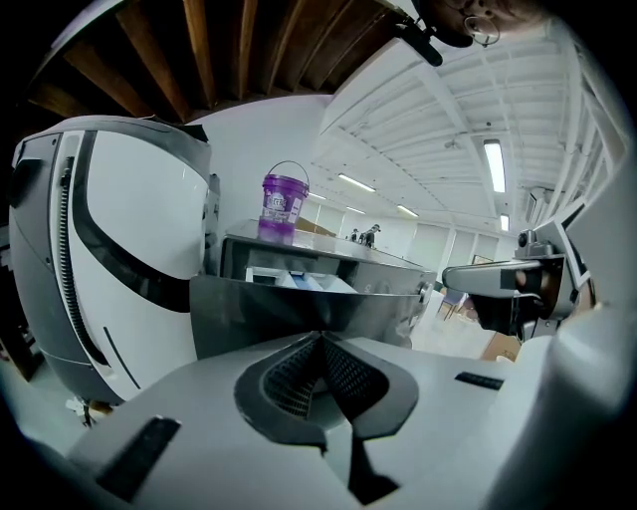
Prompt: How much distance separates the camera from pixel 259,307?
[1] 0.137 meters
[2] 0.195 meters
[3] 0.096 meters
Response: 3

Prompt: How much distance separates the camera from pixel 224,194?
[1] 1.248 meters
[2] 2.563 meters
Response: 1

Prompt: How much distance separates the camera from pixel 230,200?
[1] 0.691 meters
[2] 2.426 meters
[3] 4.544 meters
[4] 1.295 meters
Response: 4

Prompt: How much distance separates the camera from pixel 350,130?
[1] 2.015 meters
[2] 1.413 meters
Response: 1

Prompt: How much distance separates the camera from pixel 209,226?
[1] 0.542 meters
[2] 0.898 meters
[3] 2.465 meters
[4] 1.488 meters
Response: 2

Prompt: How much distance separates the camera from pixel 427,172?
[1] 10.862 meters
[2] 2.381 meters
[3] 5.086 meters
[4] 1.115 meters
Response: 2

